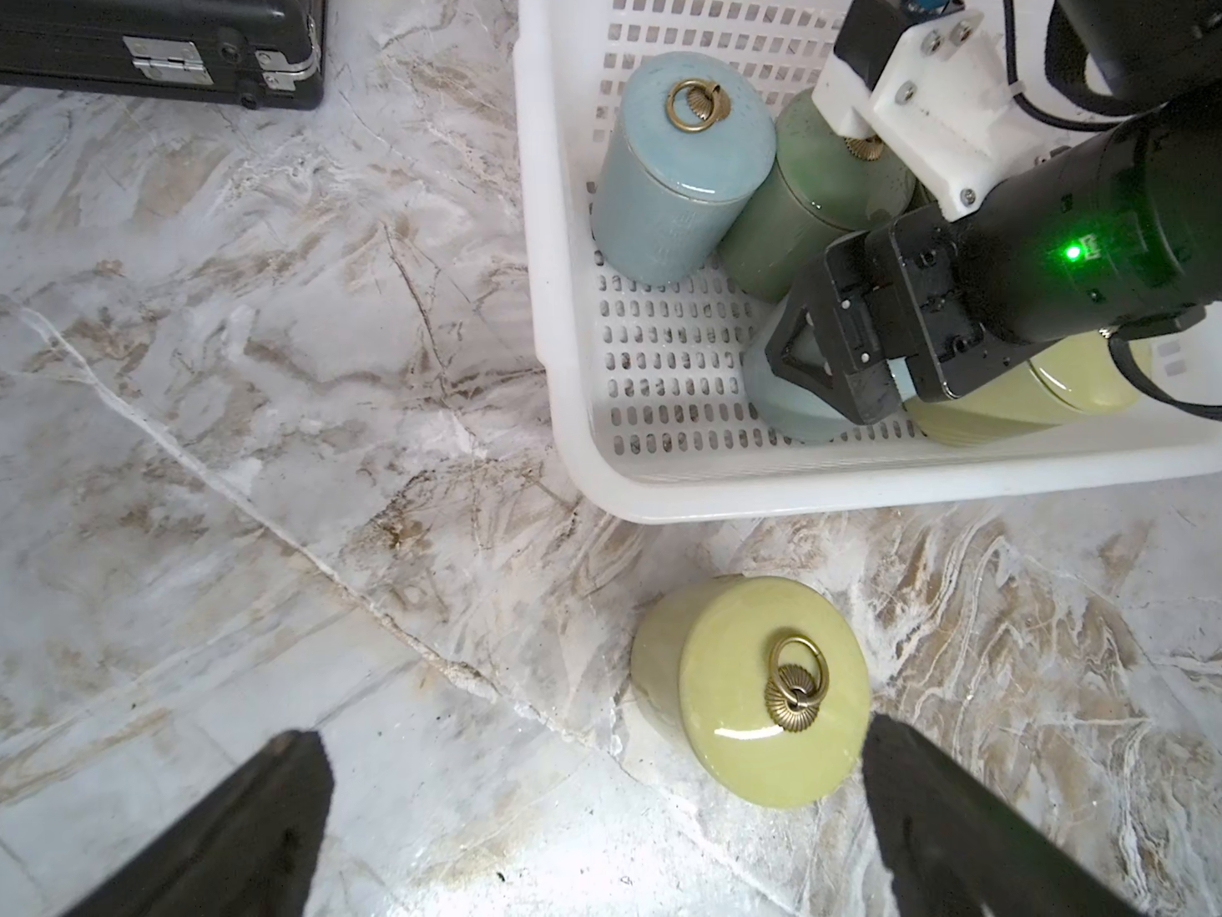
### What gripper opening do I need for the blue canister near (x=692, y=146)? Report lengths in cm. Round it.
7 centimetres

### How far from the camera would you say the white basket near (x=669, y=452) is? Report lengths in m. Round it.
0.32 metres

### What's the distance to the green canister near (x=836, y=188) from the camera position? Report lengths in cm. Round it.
27 centimetres

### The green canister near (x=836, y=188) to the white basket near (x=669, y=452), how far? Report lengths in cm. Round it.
15 centimetres

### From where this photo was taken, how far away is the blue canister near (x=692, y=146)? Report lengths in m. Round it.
0.26 metres

